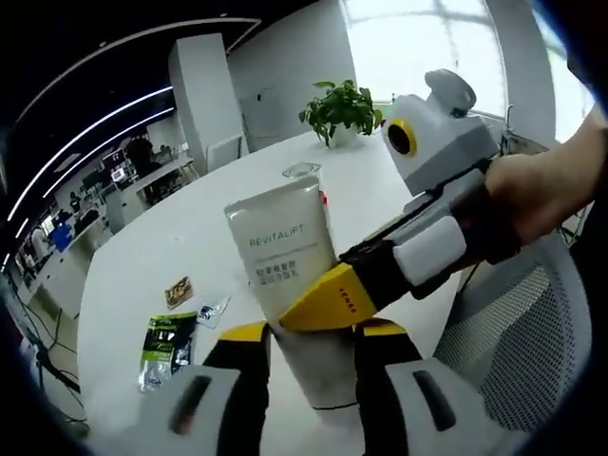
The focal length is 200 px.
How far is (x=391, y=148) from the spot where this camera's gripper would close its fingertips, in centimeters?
13.1

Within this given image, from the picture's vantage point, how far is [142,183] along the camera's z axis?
6.178 ft

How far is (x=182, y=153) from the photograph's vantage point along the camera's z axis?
396.9cm

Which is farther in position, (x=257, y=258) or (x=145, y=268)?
(x=145, y=268)

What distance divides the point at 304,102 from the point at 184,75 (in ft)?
5.90

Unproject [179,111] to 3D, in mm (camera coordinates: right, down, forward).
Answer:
(-1970, -1758, 2207)

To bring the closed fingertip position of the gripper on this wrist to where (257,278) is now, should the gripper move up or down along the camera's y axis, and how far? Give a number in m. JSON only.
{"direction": "up", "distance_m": 0.024}

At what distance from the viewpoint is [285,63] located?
2.23 metres

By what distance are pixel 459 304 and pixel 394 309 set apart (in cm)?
10.2

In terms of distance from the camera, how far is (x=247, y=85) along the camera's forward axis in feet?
9.35

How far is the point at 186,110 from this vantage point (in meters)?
2.07

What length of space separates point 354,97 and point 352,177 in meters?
0.49

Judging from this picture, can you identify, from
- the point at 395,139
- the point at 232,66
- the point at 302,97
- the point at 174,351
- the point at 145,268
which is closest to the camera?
the point at 395,139

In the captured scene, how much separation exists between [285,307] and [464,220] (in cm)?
9.7

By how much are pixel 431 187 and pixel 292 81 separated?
310.8 cm

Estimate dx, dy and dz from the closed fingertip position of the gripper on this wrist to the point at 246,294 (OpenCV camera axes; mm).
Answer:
(-97, 58, 176)

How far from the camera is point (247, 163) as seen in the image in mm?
988

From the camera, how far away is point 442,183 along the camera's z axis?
107 mm

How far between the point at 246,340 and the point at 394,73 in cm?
254.4

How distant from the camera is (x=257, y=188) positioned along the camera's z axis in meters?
0.66

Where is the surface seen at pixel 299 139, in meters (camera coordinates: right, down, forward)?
(-0.059, -0.611, 1.304)

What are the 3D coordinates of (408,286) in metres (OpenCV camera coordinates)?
(0.048, 0.028, 0.084)

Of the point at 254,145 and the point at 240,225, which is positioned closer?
the point at 240,225

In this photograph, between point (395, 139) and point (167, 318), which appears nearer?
point (395, 139)

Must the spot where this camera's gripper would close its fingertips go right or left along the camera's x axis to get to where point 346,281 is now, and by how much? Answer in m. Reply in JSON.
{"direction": "right", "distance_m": 0.019}

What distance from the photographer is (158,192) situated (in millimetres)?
2464

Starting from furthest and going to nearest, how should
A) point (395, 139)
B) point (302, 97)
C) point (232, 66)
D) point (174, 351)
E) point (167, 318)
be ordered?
point (232, 66) > point (302, 97) > point (167, 318) > point (174, 351) > point (395, 139)
